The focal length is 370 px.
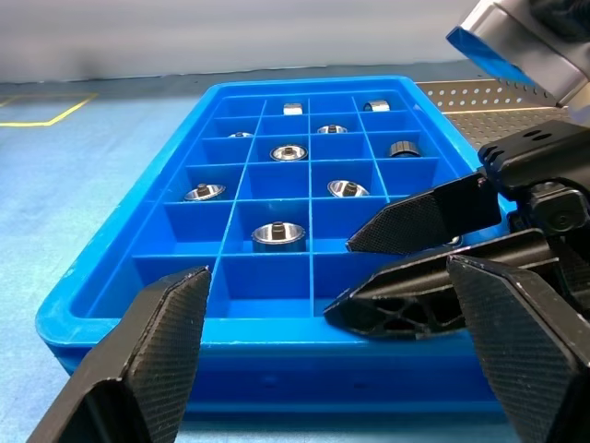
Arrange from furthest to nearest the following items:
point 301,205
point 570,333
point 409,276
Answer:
point 301,205 > point 409,276 > point 570,333

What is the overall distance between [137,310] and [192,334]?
1.8cm

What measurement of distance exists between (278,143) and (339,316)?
225mm

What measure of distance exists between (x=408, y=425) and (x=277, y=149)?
0.235 meters

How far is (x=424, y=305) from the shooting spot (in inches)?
4.27

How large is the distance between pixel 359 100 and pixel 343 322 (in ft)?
1.079

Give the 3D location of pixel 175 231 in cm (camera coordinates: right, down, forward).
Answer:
(-8.4, 0.4, 24.9)

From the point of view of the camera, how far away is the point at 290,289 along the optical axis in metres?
0.208

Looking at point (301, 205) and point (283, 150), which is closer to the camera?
point (301, 205)

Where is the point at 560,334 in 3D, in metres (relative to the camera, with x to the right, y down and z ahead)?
(0.046, 0.019, 0.062)

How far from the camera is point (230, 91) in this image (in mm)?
403

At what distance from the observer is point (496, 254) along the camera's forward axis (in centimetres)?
11.4

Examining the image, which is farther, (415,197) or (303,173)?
(303,173)

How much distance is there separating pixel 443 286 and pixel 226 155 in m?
0.259

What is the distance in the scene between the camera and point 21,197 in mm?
336

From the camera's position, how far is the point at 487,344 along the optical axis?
0.280 feet

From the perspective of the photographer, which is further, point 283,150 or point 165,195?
point 283,150

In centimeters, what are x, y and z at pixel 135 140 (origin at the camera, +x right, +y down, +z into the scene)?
(-19.4, -10.1, 43.2)

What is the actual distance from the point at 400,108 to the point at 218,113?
19.2 cm

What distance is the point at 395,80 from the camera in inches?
15.74

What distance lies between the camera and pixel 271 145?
32.4 centimetres

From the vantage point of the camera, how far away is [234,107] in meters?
0.399

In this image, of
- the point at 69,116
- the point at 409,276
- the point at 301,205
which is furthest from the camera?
the point at 69,116
